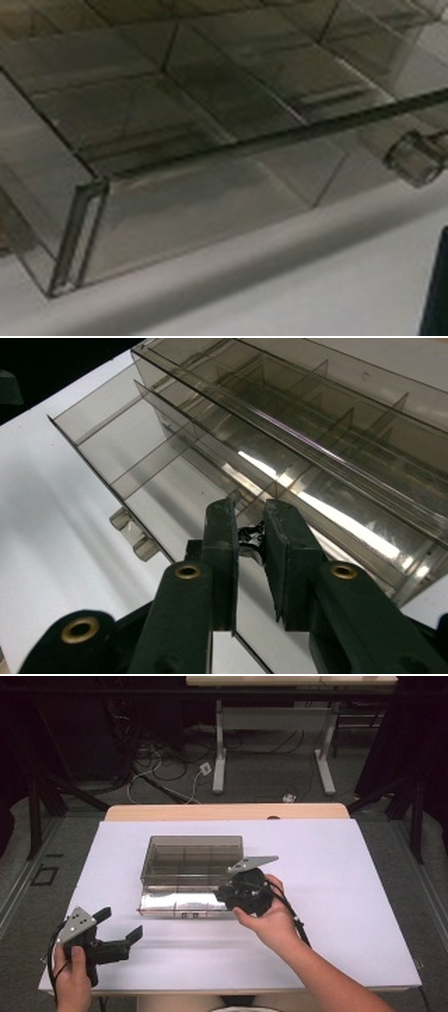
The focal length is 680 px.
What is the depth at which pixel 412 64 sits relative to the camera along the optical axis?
0.939ft

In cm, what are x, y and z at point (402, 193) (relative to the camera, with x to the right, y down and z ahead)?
(8.0, 1.3, 34.9)

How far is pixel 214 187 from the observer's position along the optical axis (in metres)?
0.145

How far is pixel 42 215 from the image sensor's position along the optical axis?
134 mm

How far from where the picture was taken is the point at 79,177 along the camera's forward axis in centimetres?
12.4

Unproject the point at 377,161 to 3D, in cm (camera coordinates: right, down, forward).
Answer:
(3.8, -0.1, 19.1)

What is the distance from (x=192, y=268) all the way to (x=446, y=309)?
0.176 meters

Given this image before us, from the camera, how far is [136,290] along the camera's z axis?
240 mm

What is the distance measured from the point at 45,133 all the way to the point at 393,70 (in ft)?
0.588

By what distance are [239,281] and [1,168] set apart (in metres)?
0.137

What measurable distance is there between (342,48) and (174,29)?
80 mm

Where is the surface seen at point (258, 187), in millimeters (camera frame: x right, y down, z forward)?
(7, 4, 158)

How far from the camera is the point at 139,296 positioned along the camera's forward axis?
0.781 ft

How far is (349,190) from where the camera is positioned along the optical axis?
19.3cm

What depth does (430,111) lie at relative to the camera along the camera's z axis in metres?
0.192

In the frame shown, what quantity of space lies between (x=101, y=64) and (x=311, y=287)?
12.3 centimetres

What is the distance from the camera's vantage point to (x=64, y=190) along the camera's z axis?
0.128 metres
